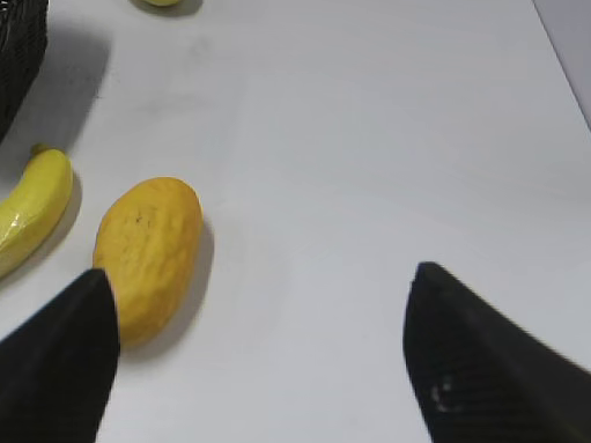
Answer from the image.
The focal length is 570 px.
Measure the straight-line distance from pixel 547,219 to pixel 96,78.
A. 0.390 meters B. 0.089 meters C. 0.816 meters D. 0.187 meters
A
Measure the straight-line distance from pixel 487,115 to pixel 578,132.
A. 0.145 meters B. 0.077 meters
B
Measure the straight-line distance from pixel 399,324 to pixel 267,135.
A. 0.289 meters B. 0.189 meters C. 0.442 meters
B
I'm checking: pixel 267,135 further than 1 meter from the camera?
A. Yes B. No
B
